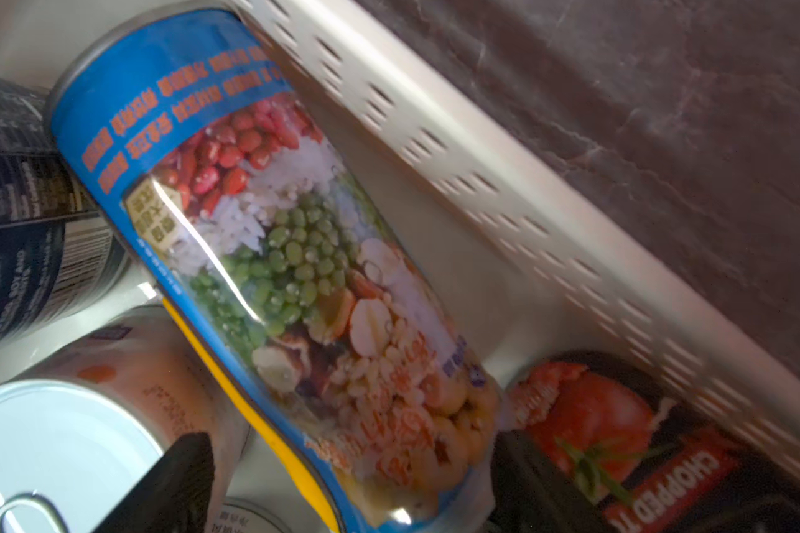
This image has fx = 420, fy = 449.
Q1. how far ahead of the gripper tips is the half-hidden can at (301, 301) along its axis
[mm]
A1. 18 mm.

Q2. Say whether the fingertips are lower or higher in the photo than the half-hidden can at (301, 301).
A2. Lower.

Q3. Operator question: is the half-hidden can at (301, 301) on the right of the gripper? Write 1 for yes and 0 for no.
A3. 0

